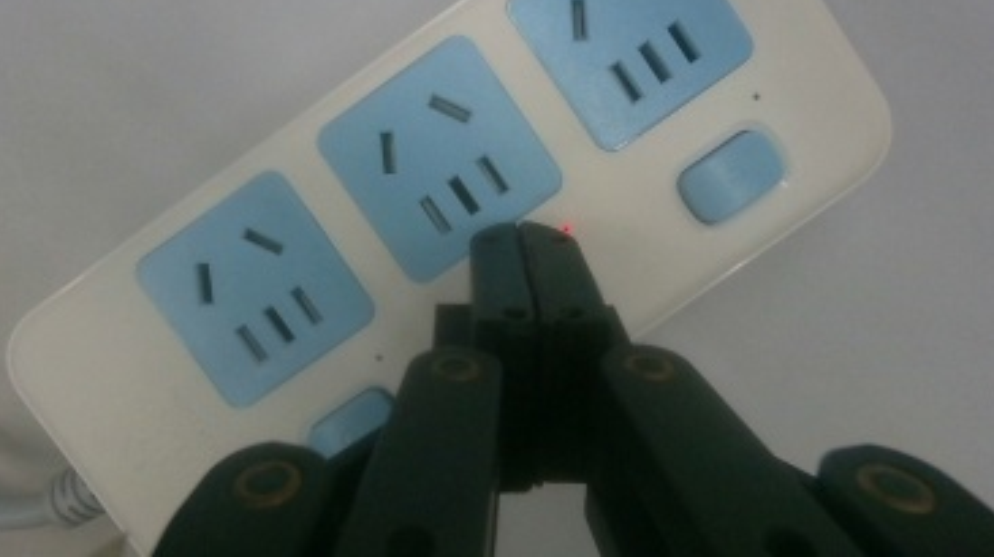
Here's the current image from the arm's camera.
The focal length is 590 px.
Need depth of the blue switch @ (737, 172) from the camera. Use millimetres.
Roughly 107 mm from the viewpoint.

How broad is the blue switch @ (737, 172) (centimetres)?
Approximately 1.2 cm.

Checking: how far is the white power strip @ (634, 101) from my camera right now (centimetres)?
10.7 cm, roughly.

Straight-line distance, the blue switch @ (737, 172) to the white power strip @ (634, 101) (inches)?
Close to 0.9 in.

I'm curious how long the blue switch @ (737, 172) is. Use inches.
Looks like 0.7 in.

